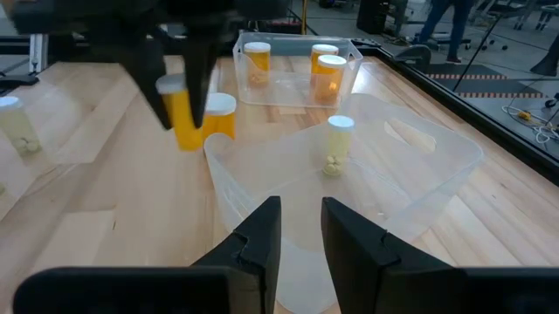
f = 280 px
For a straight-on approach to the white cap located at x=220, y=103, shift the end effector 73 millimetres to the left and 3 millimetres up.
